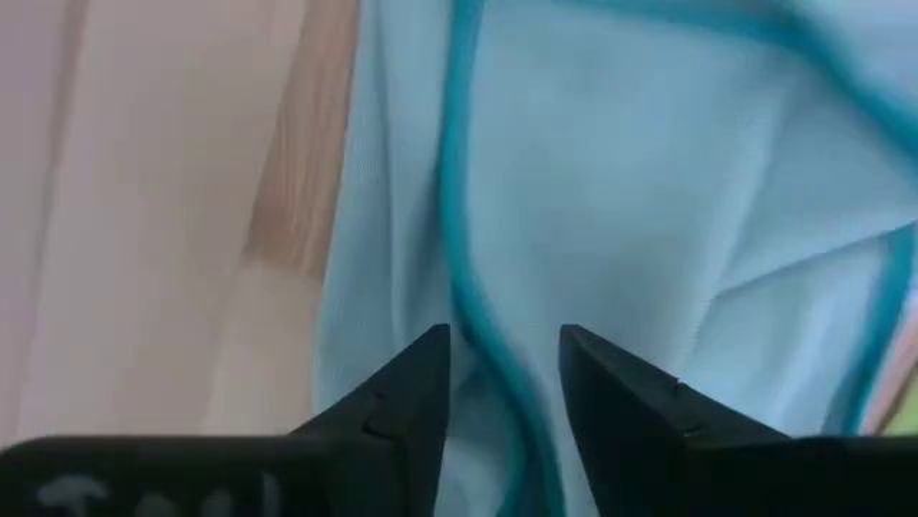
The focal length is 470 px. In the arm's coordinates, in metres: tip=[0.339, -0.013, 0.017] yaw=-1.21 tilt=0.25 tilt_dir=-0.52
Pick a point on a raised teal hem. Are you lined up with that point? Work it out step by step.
Raised teal hem: at (481, 323)
Going straight down, the gripper lands at: (489, 322)
Offset right in the picture ≈ -0.002 m
Offset up in the picture ≈ 0.000 m
Picture right, in the arm's axes = (cos(yaw), sin(yaw)) = (cos(-1.21), sin(-1.21)) = (0.353, -0.936)
Picture up, in the arm's axes = (-sin(yaw), cos(yaw)) = (0.936, 0.353)
Move = offset right · picture right + offset up · picture up = -0.002 · (0.353, -0.936) + 0.000 · (0.936, 0.353) = (-0.001, 0.002) m
New position = tip + move = (0.339, -0.013) + (-0.001, 0.002) = (0.338, -0.011) m
Distance to move = √((-0.001)² + 0.002²) = 0.002 m
Lined up (within 0.02 m)? 0.002 < 0.02, so yes
